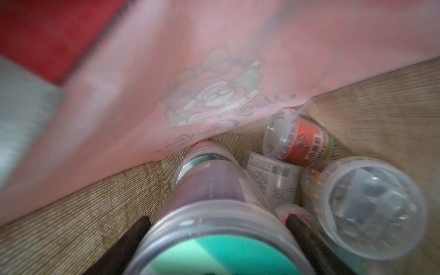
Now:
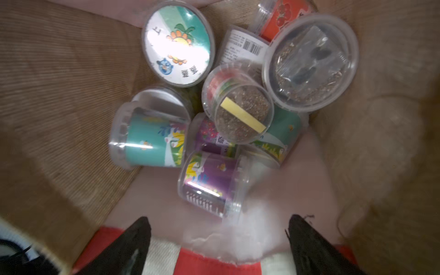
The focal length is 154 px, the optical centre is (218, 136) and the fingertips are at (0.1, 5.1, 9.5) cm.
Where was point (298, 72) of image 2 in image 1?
[357, 210]
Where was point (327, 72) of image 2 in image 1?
[391, 208]
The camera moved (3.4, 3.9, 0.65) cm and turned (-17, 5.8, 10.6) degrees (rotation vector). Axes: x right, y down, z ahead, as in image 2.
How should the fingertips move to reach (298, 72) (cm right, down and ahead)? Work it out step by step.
Same point in image 1: (357, 210)
Lens distortion: small, but non-square pixels can throw off triangulation
Estimated depth ≈ 13.4 cm
Right of the camera ≈ 6.9 cm
Down from the camera ≈ -5.2 cm
From the fingertips = (right, down, depth) - fingertips = (6.9, -5.2, 13.4) - (0.1, 5.1, 9.5) = (6.8, -10.3, 3.9) cm
Between the fingers? no
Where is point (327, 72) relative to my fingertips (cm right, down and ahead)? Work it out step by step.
Same point in image 1: (391, 208)
Lens distortion: small, but non-square pixels can throw off triangulation
Estimated depth ≈ 13.0 cm
Right of the camera ≈ 9.2 cm
Down from the camera ≈ -5.0 cm
From the fingertips = (right, down, depth) - fingertips = (9.2, -5.0, 13.0) - (0.1, 5.1, 9.5) = (9.1, -10.1, 3.5) cm
Between the fingers? no
